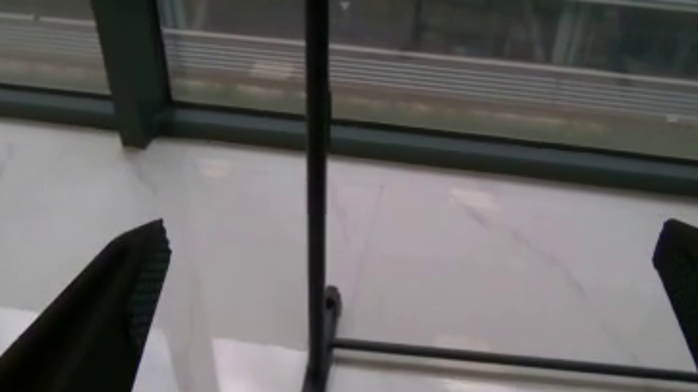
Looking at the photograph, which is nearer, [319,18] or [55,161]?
[319,18]

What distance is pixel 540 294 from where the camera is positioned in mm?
1192

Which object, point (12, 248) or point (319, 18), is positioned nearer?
point (319, 18)

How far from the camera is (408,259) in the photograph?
1.26 meters

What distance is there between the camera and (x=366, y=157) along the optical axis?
1570 millimetres

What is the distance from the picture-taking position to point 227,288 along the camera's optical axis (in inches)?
45.94

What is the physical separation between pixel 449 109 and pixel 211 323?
82.5 centimetres

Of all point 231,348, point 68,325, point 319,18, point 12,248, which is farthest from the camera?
point 12,248

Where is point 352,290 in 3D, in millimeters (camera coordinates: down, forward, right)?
(181, 1179, 6)

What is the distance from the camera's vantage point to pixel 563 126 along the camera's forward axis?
157.5cm

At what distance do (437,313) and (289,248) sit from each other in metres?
0.33

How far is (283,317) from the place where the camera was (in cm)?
111.1

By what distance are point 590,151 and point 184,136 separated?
39.46 inches

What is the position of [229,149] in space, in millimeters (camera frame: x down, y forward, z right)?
(-108, 1571, -294)

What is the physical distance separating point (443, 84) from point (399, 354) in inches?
30.08

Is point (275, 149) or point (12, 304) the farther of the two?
point (275, 149)

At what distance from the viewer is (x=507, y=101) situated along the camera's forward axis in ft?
5.14

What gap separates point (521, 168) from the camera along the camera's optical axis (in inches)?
60.47

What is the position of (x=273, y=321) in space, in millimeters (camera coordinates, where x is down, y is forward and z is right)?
(224, 1101, -134)

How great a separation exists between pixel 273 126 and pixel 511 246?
657mm

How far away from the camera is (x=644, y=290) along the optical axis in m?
1.22

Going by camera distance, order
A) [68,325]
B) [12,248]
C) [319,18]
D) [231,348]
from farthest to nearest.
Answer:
[12,248] → [231,348] → [319,18] → [68,325]

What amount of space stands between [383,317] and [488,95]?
0.69 meters
